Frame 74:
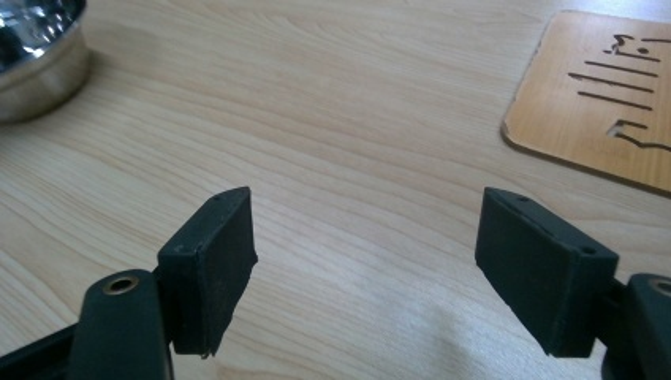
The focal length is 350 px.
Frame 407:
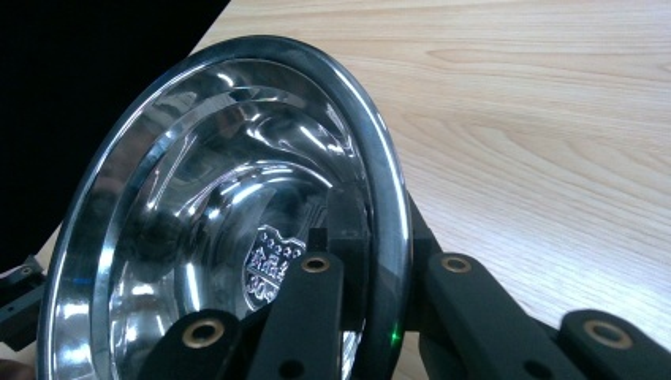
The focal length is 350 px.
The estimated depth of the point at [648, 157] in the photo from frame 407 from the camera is 15.0cm.
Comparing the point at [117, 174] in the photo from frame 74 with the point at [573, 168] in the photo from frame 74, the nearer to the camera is the point at [573, 168] in the photo from frame 74.
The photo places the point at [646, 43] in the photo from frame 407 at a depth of 17.4cm.
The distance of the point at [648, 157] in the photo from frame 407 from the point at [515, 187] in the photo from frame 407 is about 5.4cm.
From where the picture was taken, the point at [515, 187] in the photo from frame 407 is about 17.0cm away.
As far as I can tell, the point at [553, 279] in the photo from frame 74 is 7.1cm from the camera.
